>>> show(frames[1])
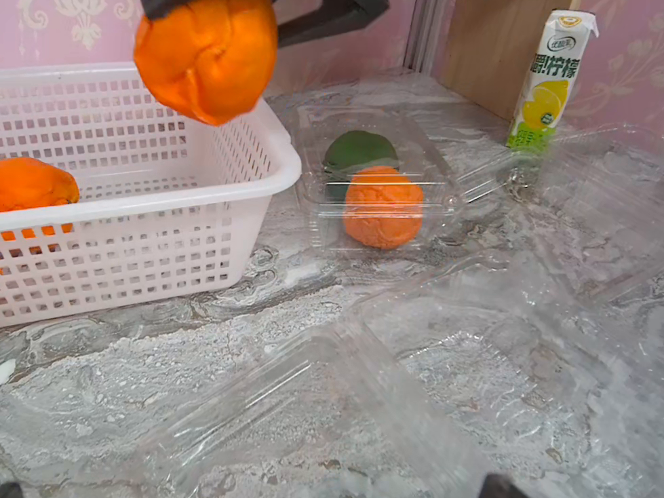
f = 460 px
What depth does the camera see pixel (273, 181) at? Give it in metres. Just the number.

0.275

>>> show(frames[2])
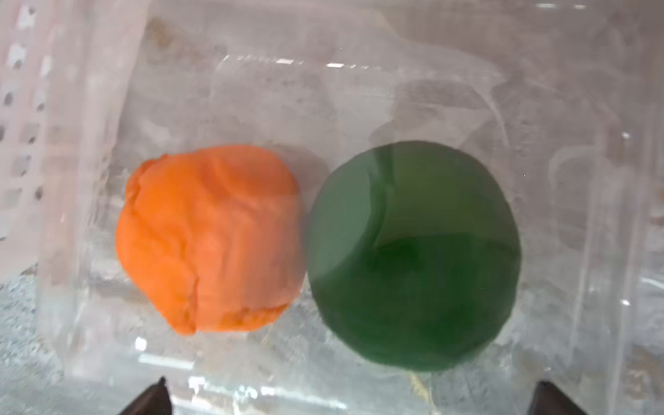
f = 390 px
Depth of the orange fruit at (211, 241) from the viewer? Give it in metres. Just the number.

0.137

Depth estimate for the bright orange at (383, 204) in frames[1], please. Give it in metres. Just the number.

0.378

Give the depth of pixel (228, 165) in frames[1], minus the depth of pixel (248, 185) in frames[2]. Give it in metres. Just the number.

0.260

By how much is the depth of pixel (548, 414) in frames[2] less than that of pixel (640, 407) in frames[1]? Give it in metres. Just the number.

0.236

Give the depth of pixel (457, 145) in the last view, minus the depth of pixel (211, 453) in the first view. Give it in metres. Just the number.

-0.084

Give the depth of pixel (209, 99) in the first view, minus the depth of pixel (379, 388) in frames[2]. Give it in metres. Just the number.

0.027

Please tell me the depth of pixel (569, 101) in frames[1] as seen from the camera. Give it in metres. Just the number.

0.759

